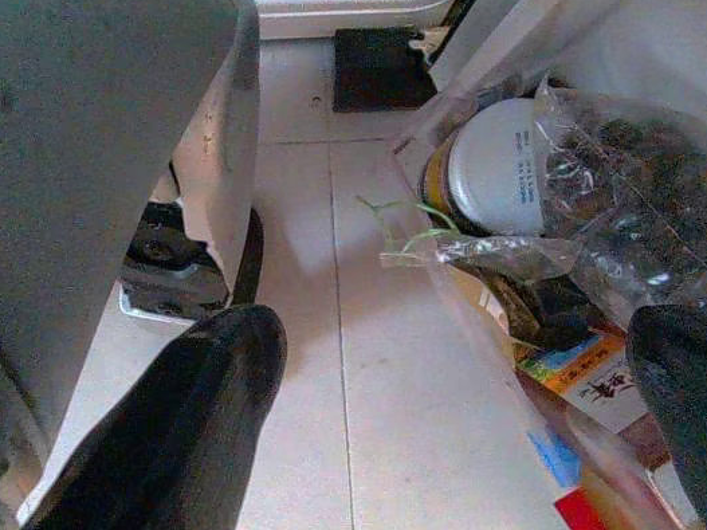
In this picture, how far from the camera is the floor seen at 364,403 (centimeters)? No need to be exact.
It's 54 cm away.
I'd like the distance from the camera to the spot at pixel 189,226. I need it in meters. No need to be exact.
It's about 0.28 m away.
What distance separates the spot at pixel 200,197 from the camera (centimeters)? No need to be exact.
About 26 cm from the camera.
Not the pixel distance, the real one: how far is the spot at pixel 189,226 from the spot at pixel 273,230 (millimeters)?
Around 300 mm, point to point.
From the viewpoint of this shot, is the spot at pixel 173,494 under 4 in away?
yes
